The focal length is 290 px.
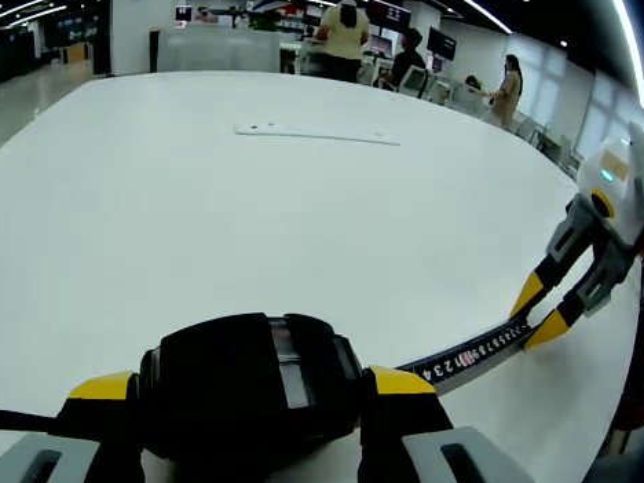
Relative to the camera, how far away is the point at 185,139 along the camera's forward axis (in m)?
0.355

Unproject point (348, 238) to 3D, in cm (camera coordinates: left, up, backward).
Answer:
(-2.4, 0.2, -26.5)

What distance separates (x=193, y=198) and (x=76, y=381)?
0.197 meters

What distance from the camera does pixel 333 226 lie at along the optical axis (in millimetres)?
274

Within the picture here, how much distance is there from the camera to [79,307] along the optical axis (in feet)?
0.469

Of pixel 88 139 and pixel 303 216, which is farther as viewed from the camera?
pixel 88 139

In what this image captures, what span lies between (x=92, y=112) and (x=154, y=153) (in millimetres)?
292

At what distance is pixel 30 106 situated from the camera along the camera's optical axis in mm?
2067

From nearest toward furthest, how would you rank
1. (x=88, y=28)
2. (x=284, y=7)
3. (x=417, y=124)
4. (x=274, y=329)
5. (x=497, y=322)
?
(x=274, y=329) → (x=497, y=322) → (x=417, y=124) → (x=88, y=28) → (x=284, y=7)

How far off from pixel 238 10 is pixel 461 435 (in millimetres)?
6841

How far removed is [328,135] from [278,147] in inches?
4.43

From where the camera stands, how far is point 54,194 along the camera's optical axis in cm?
21.3

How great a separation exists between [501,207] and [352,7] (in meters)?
3.203

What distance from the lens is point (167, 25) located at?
365.6cm

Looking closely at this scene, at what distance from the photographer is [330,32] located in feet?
8.672

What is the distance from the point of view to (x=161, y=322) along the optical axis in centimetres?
15.8

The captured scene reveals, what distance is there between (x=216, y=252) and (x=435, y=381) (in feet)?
0.606

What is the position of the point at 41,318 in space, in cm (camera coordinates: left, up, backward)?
(18.5, -5.7, -12.4)

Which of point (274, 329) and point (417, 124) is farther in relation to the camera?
point (417, 124)

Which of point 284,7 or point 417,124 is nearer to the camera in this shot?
point 417,124

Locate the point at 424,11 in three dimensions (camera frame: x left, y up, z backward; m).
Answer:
(-2.695, 5.120, -4.885)

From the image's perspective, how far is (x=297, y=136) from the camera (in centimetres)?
42.9

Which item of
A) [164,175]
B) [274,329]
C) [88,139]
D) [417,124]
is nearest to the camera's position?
[274,329]
